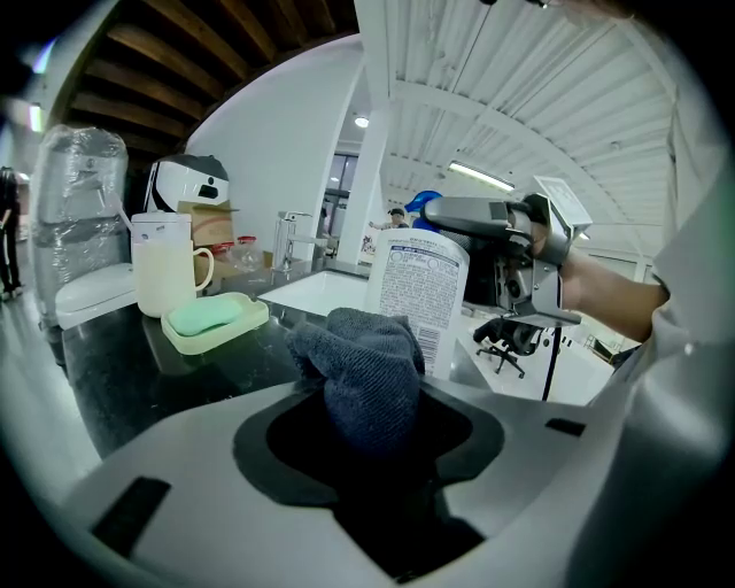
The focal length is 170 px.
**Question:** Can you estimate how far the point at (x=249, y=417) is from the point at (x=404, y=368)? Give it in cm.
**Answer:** 7.8 centimeters

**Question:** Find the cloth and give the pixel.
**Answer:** (x=365, y=371)

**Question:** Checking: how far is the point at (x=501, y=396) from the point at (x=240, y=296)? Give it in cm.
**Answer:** 31.0 centimeters

